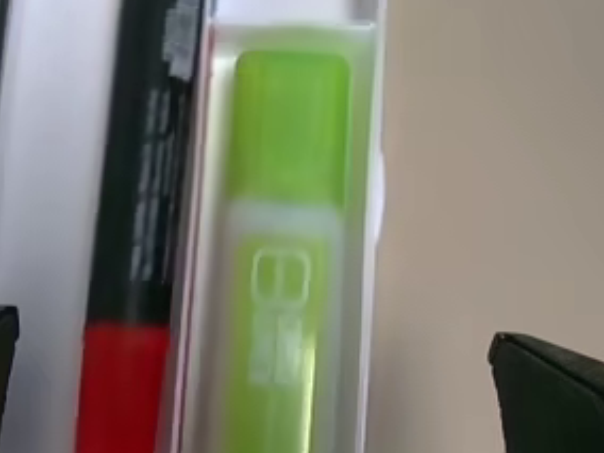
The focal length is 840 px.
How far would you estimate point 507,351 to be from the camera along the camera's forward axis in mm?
118

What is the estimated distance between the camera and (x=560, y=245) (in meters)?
0.19

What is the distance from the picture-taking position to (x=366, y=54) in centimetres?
18.9

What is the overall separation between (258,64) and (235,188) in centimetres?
2.8

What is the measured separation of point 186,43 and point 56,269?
55 mm

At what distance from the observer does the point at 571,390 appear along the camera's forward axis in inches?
4.02

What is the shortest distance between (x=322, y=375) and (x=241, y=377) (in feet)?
0.05

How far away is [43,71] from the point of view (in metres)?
0.19

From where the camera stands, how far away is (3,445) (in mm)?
166

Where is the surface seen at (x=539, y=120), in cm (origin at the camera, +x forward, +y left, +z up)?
(19.7, -5.2, 2.3)

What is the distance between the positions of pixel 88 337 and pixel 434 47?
10.2 cm

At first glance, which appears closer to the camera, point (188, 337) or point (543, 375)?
point (543, 375)

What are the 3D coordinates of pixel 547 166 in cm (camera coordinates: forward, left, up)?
(19.5, -5.3, 1.3)

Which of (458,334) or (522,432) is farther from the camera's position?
(458,334)

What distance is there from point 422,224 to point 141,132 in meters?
0.06

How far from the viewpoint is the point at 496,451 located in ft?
0.59

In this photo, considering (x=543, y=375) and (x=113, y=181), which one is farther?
(x=113, y=181)

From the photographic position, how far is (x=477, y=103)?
198 mm

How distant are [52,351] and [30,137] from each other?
0.160 ft

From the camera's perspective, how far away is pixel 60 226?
18.0 cm

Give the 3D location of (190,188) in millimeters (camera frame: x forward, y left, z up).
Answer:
(177, 24, 8)
